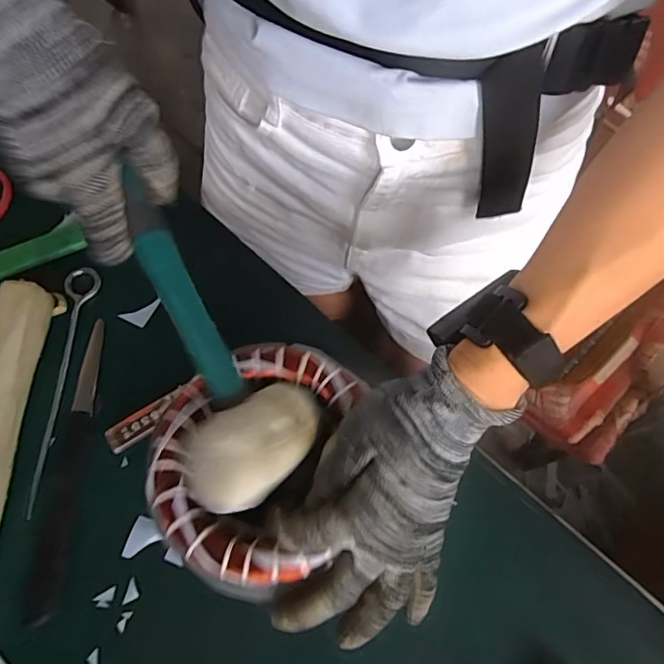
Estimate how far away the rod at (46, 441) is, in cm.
44.5
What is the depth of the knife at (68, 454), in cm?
42.2
